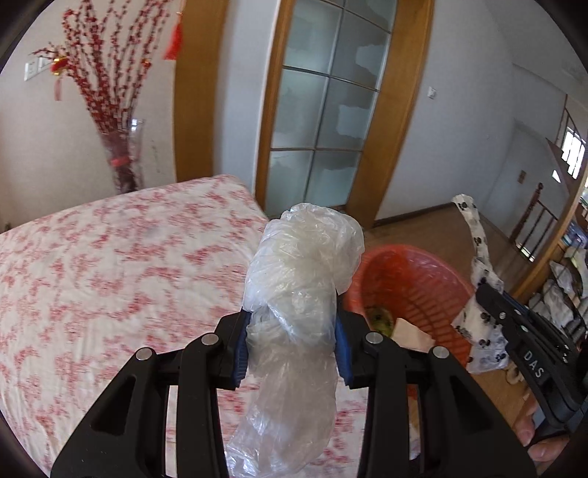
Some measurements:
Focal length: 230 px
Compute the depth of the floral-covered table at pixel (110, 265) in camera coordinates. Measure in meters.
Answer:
0.257 metres
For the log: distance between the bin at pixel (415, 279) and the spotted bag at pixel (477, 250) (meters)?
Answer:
0.325 metres
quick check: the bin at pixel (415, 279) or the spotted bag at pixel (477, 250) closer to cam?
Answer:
the spotted bag
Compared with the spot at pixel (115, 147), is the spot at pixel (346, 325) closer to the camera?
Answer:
yes
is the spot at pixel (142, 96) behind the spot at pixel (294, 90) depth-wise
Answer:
no
